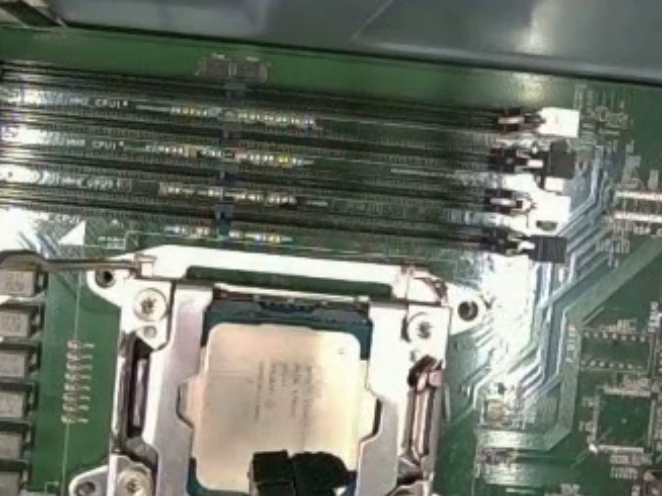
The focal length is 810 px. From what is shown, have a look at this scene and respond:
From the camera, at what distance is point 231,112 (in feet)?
0.66

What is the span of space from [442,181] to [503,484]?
8.2 centimetres

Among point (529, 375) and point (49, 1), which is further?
point (529, 375)

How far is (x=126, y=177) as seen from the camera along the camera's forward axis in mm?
200

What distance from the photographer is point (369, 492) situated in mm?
211

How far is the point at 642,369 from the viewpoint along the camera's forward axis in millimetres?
225

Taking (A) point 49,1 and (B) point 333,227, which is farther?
(B) point 333,227

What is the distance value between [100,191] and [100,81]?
2.8 cm

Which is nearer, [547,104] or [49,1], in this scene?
[49,1]

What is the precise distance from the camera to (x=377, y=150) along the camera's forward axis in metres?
0.21

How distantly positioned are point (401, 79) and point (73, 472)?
13.2 centimetres

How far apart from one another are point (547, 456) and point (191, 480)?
94mm

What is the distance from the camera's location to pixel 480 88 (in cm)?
20.9

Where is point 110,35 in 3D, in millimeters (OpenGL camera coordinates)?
(-56, 54, -195)

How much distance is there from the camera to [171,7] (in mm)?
178

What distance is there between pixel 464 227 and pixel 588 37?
0.06m

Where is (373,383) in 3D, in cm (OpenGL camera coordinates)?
(1.0, -3.4, -20.7)

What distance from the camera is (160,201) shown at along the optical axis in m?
0.20

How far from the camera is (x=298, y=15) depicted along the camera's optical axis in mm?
165

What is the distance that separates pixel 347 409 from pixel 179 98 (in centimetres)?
8.9

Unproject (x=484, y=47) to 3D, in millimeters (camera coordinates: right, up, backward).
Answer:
(35, 46, -187)
